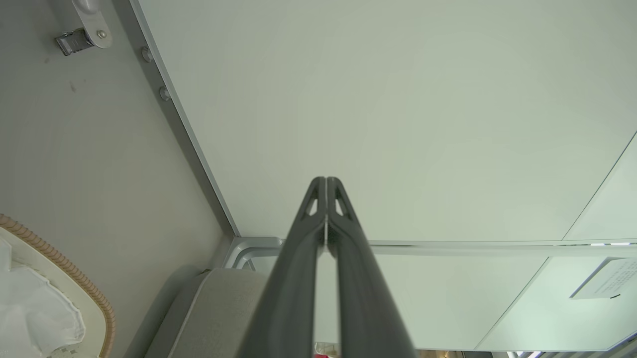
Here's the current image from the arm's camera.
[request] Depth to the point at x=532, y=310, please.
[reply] Roughly 0.946 meters
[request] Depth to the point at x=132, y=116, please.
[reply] Roughly 0.561 meters
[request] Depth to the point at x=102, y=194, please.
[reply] Roughly 0.485 meters
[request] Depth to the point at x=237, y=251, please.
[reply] Roughly 0.919 meters
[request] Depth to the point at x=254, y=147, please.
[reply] Roughly 0.668 meters
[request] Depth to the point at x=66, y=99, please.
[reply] Roughly 0.419 meters
